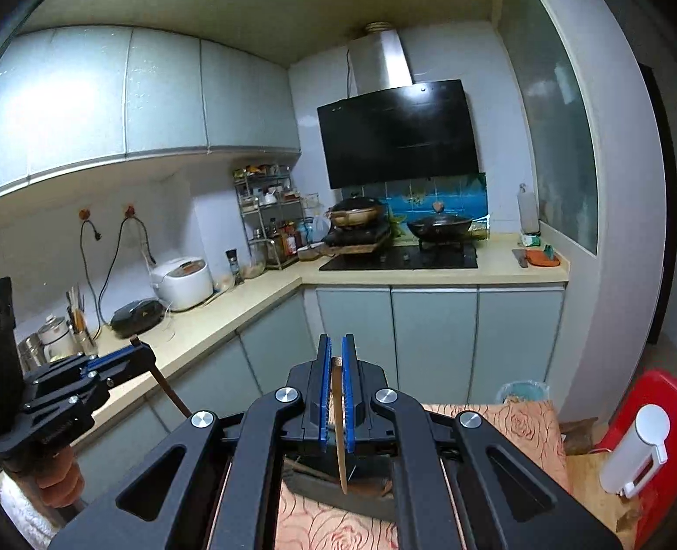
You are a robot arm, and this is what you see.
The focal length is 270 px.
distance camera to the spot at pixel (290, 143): 1.5 meters.
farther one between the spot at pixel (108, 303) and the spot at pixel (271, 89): The spot at pixel (271, 89).
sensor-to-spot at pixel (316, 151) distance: 1.6 meters.
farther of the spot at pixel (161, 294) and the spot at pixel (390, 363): The spot at pixel (390, 363).
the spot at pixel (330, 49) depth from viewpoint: 1.3 meters.
